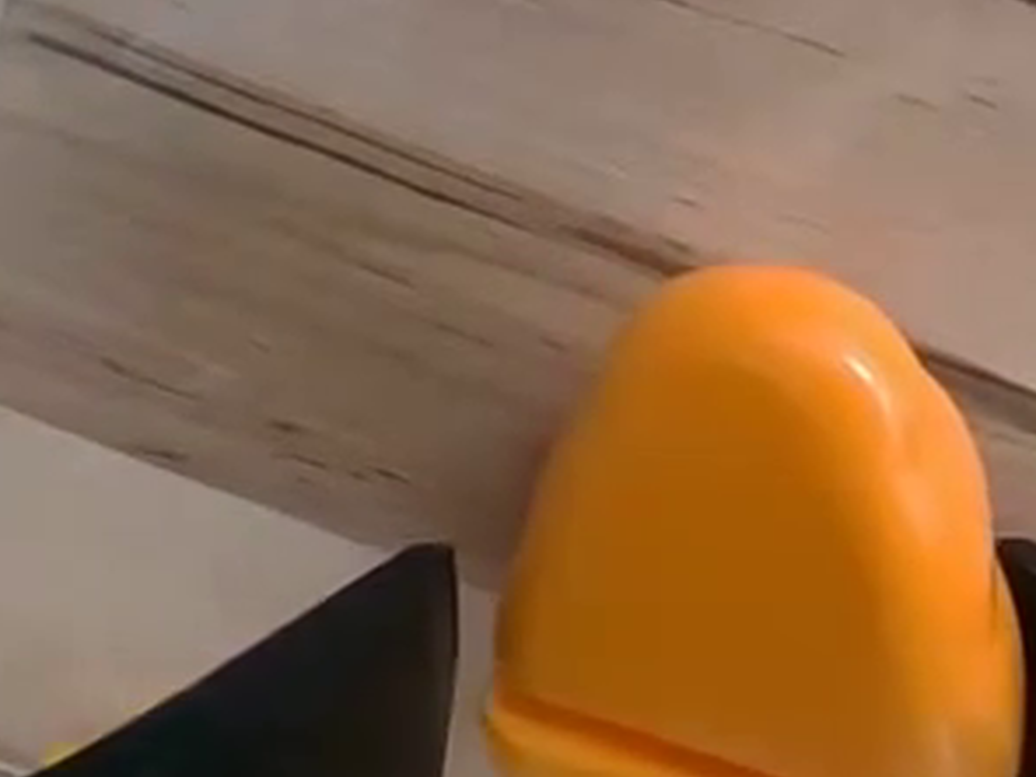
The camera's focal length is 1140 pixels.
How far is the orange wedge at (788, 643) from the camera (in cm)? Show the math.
True span ≈ 4.2 cm
Opposite edges: (495, 643), (1020, 643)
Span in the image = 1020 - 495 = 525 px
Depth = focal length × true span / span in the image = 1140 × 4.2 / 525 = 9.1 cm
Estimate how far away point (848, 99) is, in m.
0.101
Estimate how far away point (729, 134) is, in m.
0.102
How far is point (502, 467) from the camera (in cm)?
11.4
